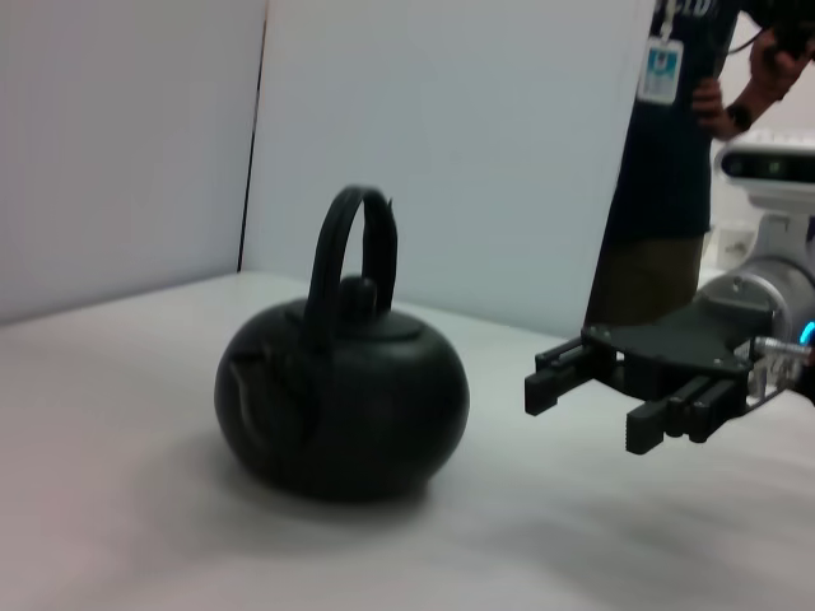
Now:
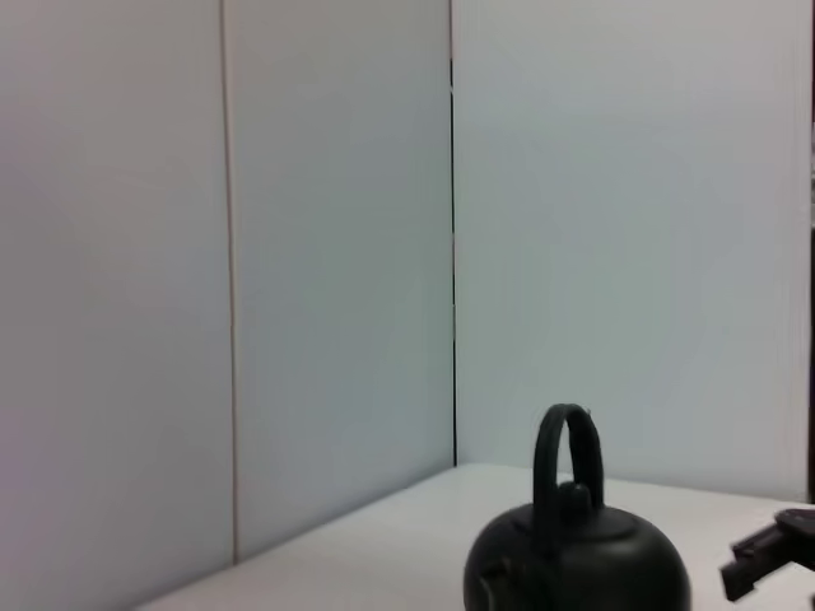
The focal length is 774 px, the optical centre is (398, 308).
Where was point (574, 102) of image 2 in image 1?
out of view
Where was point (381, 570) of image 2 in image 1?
[131, 363]
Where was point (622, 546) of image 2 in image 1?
[403, 348]
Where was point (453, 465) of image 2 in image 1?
[236, 270]
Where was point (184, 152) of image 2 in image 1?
out of view
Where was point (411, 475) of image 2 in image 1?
[189, 273]
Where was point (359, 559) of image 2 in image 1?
[107, 349]
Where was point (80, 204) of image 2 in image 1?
out of view
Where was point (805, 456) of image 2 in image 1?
[588, 296]
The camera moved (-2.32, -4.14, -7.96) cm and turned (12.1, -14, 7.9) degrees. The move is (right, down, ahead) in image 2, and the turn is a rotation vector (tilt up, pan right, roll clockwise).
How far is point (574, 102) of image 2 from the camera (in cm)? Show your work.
Match in image 1: out of view, so can't triangulate
Depth by eye: about 90.9 cm
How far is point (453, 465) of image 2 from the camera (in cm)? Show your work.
Match in image 1: (236, 270)
Lens distortion: small
Corrected for the turn = (236, 270) rotated by (-12.1, 14, -7.9) degrees = (434, 444)
Shift in y = 444 - 465 = -21 px
Pixels from centre = 444 - 308 = 136 px
Depth = (focal length * move down - pixels from centre * move ahead) / shift = (774 * (-4.14) - 136 * (-7.96)) / (-21) = (-3204.36 - (-1082.56)) / (-21) = -2121.8 / (-21) = 101.0 cm
